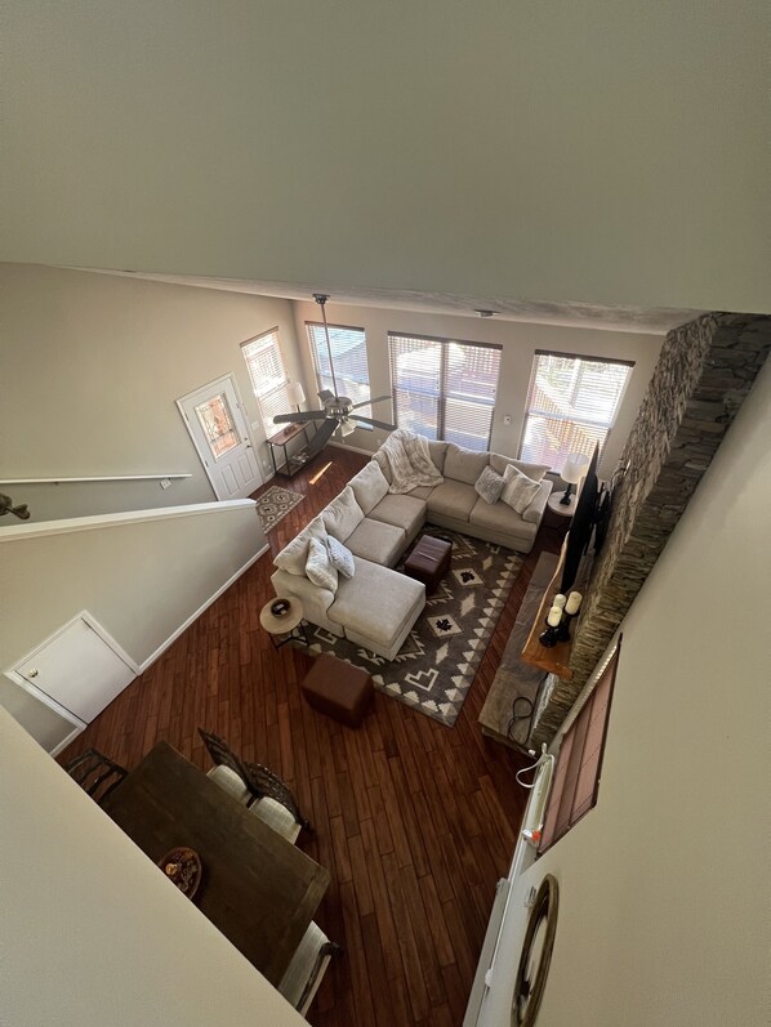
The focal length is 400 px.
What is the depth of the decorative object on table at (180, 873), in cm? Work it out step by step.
Opposite edges: (164, 856), (198, 890)
Real span ≈ 26.9 cm
Apparent span = sqrt((198 - 164)^2 + (890 - 856)^2) = 48 px
Distance = focal length * real span / apparent span = 400 * 26.9 / 48 = 224.2 cm
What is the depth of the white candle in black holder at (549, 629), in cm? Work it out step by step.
Opposite edges: (557, 606), (547, 648)
Real span ≈ 28.0 cm
Apparent span = sqrt((557 - 547)^2 + (648 - 606)^2) = 43 px
Distance = focal length * real span / apparent span = 400 * 28.0 / 43 = 260.5 cm
